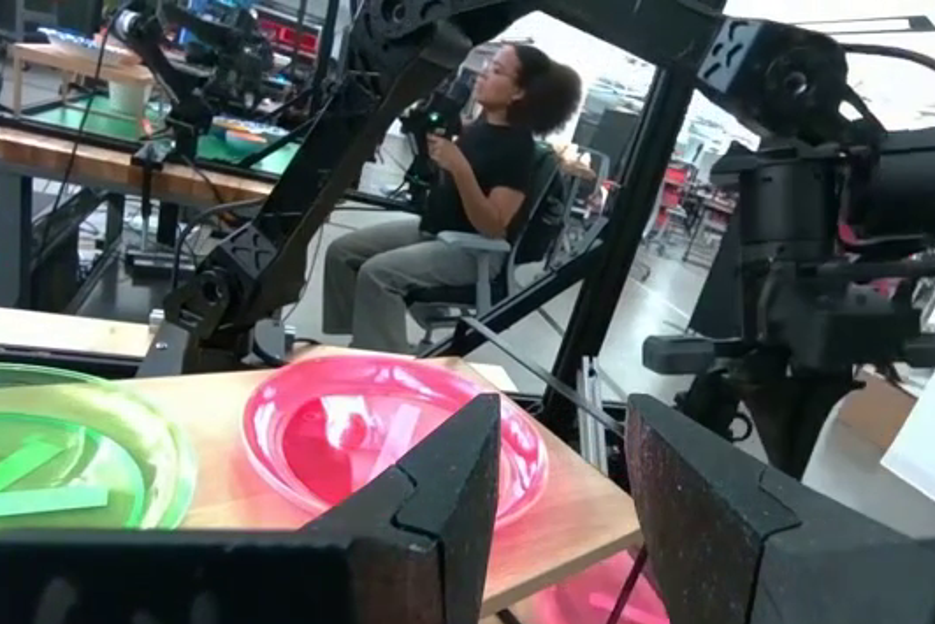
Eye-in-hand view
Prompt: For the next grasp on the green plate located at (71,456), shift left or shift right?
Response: From what I can see, left.

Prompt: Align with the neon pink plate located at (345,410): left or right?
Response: That's left.

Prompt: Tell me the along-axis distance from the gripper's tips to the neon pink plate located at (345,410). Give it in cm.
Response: 17.8 cm more.

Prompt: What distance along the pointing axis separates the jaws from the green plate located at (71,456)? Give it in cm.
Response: 10.1 cm along the approach axis.

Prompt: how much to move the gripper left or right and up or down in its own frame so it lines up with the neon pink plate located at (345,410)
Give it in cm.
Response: It's 10.5 cm left and 9.6 cm down.

